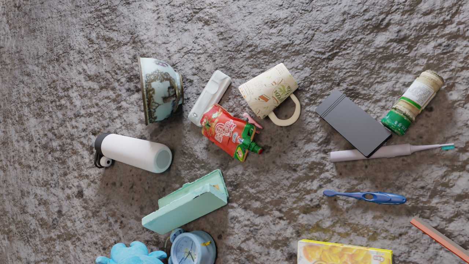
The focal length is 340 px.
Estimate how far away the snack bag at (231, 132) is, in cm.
71.2
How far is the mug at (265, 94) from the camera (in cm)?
66.6
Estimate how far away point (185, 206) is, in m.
0.695
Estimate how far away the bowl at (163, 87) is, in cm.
78.5
